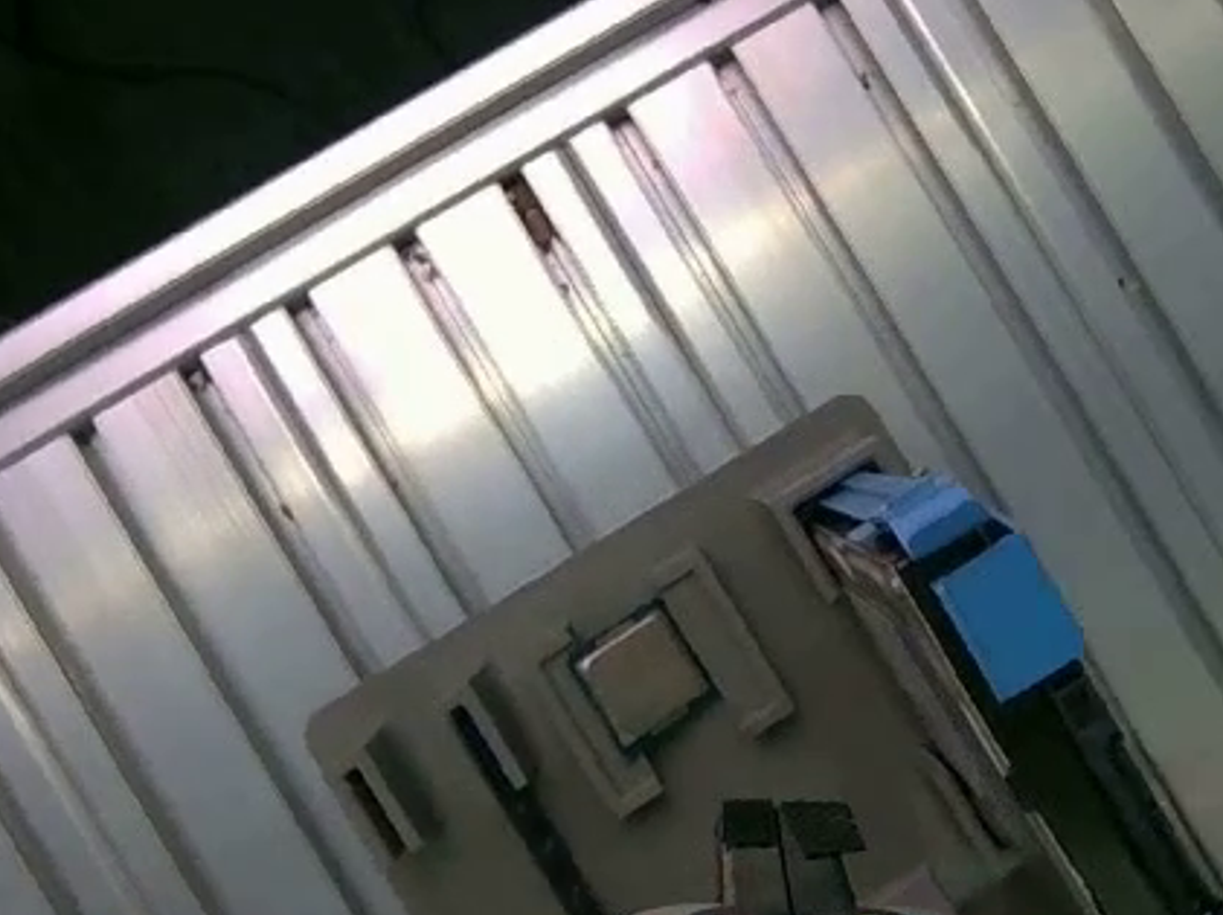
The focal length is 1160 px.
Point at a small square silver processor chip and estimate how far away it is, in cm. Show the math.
Pixel: (631, 684)
Edge pixels: (614, 632), (672, 723)
Span in the image = √((672 − 614)² + (723 − 632)²) = 108 px
Real span ≈ 3.3 cm
Depth = focal length × real span / span in the image = 1160 × 3.3 / 108 = 35.4 cm
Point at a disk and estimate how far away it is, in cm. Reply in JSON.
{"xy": [974, 596], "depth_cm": 21.5}
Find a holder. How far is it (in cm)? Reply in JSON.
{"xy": [657, 777], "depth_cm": 35.5}
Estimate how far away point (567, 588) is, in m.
0.36
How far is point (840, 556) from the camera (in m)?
0.29
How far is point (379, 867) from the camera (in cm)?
33.9
